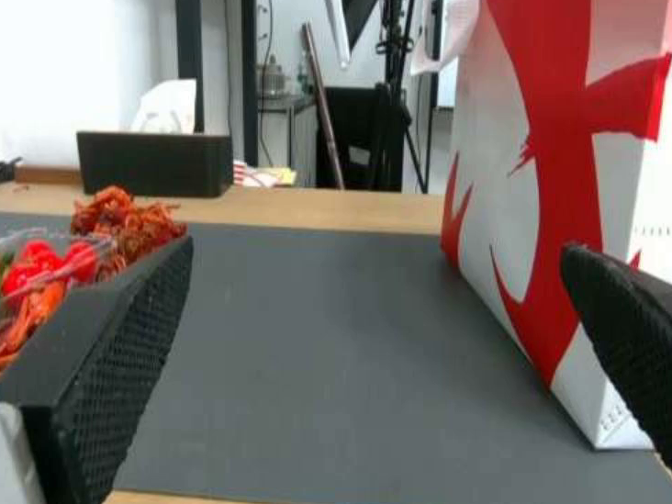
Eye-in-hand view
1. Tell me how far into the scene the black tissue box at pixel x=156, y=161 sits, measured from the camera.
approx. 72.3 centimetres
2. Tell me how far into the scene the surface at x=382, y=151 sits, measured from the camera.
approx. 236.6 centimetres
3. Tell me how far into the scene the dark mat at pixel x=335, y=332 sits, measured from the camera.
approx. 35.9 centimetres
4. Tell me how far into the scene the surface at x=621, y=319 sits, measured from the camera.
approx. 9.6 centimetres
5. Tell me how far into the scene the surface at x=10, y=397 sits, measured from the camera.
approx. 6.9 centimetres
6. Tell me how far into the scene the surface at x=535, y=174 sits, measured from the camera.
approx. 28.7 centimetres
